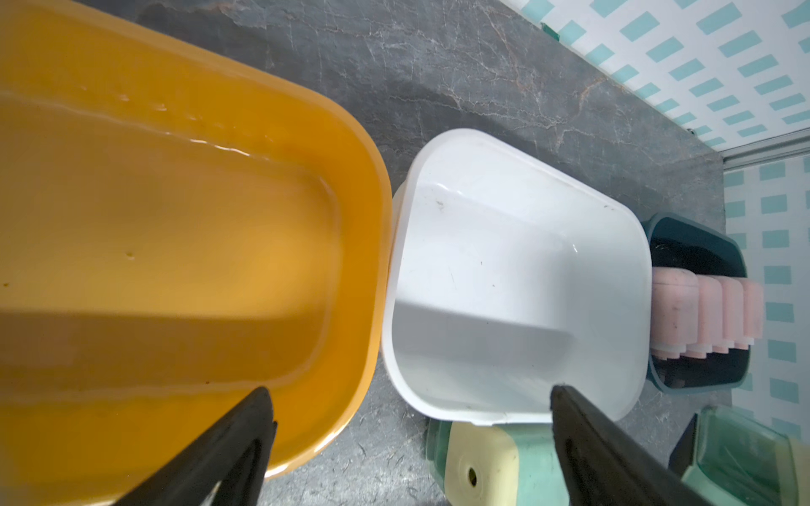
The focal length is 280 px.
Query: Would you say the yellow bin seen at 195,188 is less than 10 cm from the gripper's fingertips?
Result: no
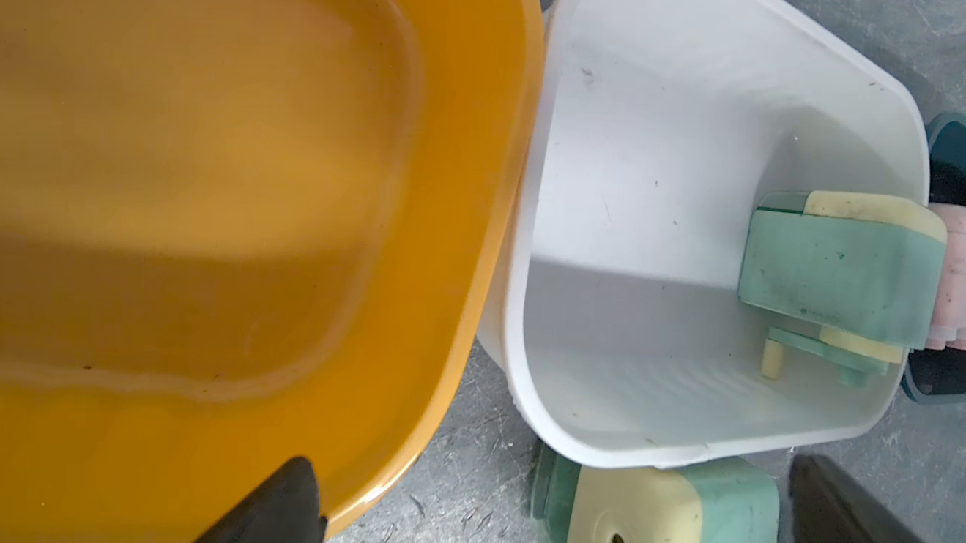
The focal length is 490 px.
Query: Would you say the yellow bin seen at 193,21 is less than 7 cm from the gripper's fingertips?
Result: no
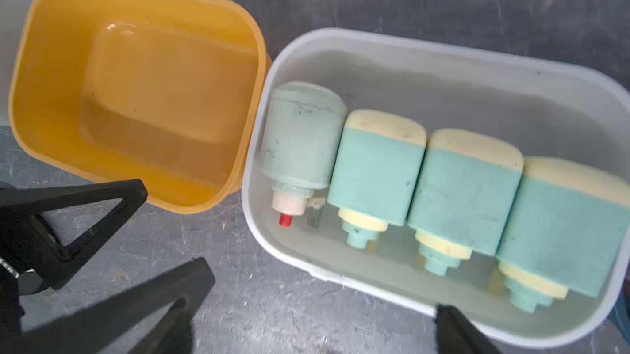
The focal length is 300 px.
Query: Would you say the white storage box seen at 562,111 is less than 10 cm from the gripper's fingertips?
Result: no
